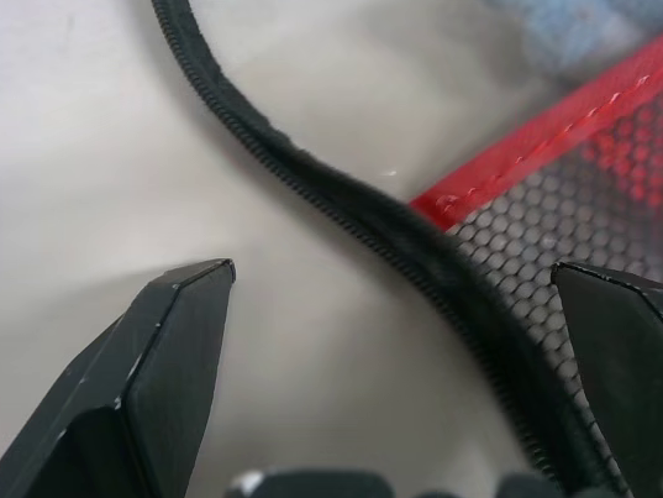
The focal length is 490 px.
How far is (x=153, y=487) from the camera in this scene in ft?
0.221

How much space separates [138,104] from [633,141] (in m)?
0.117

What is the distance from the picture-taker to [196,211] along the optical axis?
0.111 metres

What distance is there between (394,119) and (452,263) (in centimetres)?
4.5

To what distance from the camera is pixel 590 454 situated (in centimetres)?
8.8

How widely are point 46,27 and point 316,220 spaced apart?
3.28 inches

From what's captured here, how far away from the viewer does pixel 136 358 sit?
65 mm

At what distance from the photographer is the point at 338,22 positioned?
0.129 m

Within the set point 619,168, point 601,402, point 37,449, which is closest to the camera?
point 37,449

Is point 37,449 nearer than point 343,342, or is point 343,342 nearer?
point 37,449

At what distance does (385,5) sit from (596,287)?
0.307 feet

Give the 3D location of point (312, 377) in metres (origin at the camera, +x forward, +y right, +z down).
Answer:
(0.102, -0.004, 0.026)

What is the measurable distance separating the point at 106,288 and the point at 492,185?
85 mm

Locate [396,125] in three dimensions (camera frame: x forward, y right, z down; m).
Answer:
(0.120, 0.016, -0.031)

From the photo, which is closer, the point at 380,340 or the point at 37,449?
the point at 37,449

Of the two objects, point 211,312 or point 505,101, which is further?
point 505,101

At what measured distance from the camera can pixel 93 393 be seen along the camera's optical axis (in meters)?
0.061

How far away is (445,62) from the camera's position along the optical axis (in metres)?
0.126

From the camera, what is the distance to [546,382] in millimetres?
91

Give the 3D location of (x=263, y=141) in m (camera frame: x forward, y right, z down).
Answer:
(0.113, -0.015, -0.025)

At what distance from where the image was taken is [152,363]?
0.217ft

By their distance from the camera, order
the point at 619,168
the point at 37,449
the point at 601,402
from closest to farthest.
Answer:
the point at 37,449 < the point at 601,402 < the point at 619,168
